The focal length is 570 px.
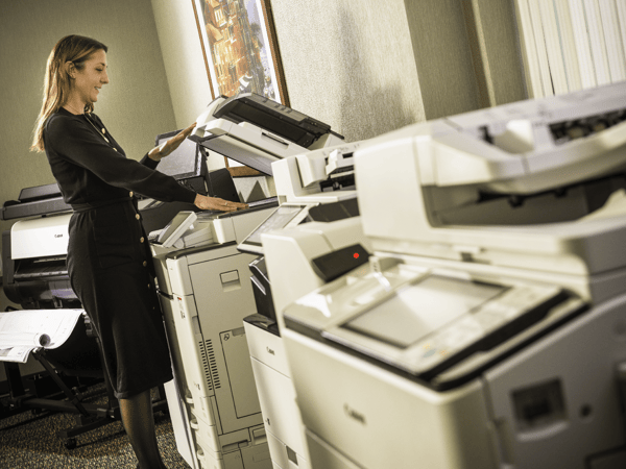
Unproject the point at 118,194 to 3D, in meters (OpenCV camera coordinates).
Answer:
(-0.70, -0.14, 2.05)

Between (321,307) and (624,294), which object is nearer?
(624,294)

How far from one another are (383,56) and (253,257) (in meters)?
0.84

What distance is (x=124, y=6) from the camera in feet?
14.8

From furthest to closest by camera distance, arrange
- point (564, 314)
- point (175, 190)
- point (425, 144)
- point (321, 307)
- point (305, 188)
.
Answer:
point (175, 190) > point (305, 188) > point (321, 307) > point (425, 144) > point (564, 314)

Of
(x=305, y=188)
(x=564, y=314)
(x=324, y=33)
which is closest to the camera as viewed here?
(x=564, y=314)

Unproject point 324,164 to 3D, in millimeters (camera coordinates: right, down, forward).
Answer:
(33, -194, 1562)

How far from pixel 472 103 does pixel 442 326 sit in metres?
1.31

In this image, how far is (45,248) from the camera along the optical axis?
324 cm

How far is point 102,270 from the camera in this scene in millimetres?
1973

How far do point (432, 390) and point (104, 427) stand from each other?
281 centimetres

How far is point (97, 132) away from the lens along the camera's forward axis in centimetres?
205

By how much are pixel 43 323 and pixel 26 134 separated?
1.81 meters

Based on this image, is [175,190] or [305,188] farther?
[175,190]

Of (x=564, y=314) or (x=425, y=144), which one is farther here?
(x=425, y=144)

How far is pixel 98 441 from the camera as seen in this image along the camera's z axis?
286cm

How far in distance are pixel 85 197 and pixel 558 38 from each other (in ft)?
5.25

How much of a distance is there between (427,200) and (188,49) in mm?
3575

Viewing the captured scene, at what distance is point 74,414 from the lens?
332 cm

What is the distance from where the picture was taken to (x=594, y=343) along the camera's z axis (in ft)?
2.19

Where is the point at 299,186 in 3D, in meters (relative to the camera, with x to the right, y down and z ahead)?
(-0.04, -0.14, 1.61)

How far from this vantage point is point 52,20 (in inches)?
169

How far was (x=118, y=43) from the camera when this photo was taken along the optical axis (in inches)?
177
